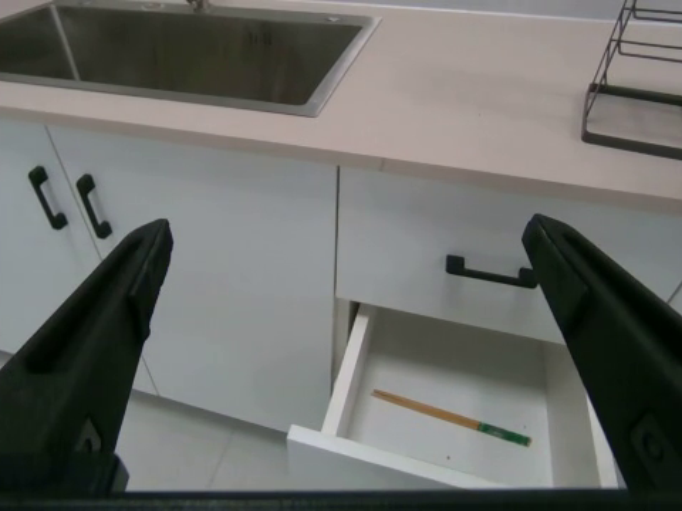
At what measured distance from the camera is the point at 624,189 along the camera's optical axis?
45.0 cm

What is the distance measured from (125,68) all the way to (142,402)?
731 mm

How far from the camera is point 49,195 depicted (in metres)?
0.65

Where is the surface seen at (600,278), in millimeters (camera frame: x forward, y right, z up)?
(108, 58, -5)

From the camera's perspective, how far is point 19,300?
85.8cm

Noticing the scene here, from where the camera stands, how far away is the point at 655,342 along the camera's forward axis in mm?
89

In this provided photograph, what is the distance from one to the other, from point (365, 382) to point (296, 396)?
0.15 m

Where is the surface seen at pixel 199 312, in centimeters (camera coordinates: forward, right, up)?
(74.4, -23.0, -9.4)

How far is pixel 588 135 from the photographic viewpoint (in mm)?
516

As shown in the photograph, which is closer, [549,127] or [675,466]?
[675,466]

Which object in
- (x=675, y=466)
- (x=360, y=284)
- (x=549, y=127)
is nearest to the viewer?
(x=675, y=466)

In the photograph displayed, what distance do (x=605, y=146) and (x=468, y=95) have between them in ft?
0.59

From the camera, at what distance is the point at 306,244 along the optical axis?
60.1 cm

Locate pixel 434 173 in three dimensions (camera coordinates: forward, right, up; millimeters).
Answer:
(479, 92, 81)

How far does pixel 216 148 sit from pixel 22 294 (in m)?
0.58

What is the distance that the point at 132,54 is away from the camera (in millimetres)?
945

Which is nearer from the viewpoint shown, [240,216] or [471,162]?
[471,162]

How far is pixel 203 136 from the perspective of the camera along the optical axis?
1.687 feet

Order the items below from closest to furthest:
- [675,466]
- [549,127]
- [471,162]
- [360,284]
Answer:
[675,466]
[471,162]
[549,127]
[360,284]

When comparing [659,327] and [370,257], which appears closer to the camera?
[659,327]

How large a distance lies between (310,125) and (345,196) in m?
0.09

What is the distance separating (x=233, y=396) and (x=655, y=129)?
0.77 metres

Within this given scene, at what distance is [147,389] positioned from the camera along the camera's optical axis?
947 mm
